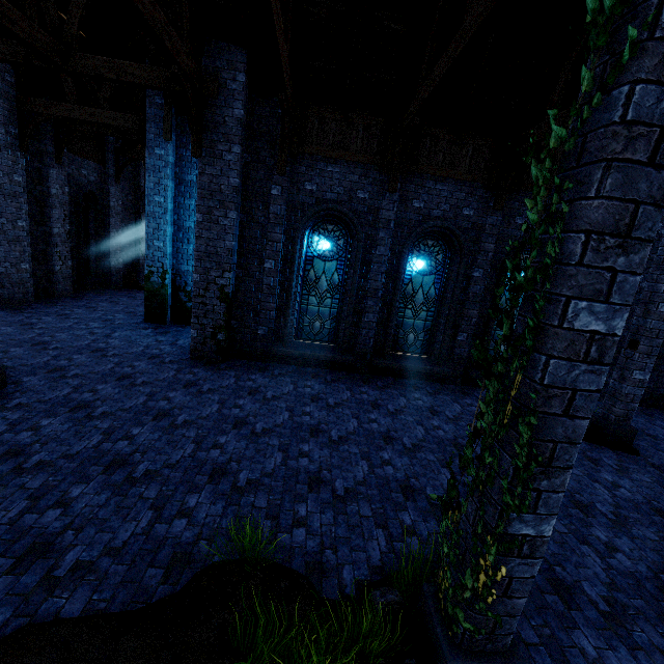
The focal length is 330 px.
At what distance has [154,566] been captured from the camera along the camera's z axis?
11.7 feet

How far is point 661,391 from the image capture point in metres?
11.0

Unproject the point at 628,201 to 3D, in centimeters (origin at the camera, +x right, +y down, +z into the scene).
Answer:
(173, -76, 193)

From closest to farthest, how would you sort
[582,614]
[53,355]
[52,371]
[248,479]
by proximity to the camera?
[582,614]
[248,479]
[52,371]
[53,355]

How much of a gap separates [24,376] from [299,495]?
672 centimetres

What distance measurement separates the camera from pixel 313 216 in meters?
9.07

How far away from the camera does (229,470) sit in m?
5.21

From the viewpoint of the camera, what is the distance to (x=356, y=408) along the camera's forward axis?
7953 mm

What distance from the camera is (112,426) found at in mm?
5867

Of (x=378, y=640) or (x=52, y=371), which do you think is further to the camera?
(x=52, y=371)

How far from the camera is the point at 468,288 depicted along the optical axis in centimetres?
984

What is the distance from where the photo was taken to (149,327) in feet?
39.1

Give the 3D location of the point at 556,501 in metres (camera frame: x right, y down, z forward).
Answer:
(1.65, 1.25, 2.44)

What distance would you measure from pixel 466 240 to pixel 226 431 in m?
8.03

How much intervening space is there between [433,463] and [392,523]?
188 centimetres

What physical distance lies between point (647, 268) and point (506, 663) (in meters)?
11.7

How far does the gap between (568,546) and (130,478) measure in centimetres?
629

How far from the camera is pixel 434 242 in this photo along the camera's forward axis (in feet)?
32.3

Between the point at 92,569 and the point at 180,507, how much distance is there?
1050 mm

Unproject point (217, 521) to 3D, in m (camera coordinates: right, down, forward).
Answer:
(-1.47, 2.43, 4.26)

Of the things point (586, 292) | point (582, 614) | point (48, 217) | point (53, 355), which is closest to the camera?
point (586, 292)

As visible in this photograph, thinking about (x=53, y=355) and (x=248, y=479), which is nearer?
(x=248, y=479)

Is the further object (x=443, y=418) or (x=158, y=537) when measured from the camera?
(x=443, y=418)
